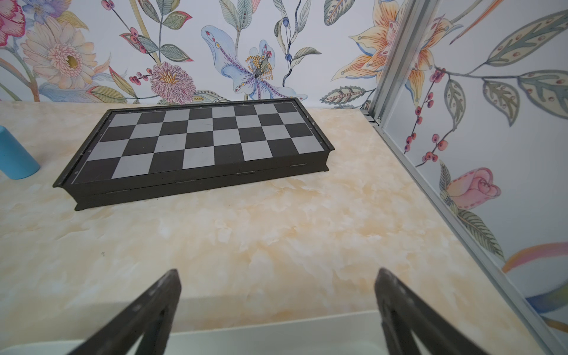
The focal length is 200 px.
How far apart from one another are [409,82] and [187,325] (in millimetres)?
504

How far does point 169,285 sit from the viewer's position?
0.083 metres

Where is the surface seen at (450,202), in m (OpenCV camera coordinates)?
(0.280, 0.046, 0.321)

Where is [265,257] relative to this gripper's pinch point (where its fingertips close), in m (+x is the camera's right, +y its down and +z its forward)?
(-0.013, 0.031, 0.106)

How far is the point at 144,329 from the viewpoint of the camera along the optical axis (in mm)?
68

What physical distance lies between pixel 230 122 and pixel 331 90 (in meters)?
0.267

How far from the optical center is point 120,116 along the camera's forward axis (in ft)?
0.975

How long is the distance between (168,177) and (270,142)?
133mm

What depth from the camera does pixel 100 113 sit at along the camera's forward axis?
38.0cm

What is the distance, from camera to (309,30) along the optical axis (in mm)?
379

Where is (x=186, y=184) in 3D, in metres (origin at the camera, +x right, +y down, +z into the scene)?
(-0.112, 0.014, 0.244)

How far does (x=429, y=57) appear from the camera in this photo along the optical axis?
1.166 ft

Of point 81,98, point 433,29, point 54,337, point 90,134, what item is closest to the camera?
point 54,337

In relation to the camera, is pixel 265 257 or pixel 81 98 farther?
pixel 81 98

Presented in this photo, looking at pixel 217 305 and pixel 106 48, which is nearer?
pixel 217 305

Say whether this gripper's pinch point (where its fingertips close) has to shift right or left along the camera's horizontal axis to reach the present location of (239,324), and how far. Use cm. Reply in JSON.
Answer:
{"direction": "left", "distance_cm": 3.2}

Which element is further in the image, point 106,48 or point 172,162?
point 106,48

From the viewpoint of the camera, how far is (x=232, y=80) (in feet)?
1.396

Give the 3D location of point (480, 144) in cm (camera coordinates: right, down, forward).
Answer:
(28.3, -3.5, 27.7)

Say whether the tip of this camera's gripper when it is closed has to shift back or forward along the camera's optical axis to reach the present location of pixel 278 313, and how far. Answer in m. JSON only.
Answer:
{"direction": "forward", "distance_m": 0.073}

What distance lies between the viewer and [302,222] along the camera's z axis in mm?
234

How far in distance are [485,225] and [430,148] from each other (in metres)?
0.136

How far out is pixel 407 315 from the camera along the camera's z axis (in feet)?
0.249

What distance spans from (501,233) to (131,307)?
15.32 inches

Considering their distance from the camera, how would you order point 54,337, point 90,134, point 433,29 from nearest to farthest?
1. point 54,337
2. point 90,134
3. point 433,29

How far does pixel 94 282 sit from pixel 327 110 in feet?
1.425

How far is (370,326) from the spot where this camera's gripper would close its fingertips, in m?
0.105
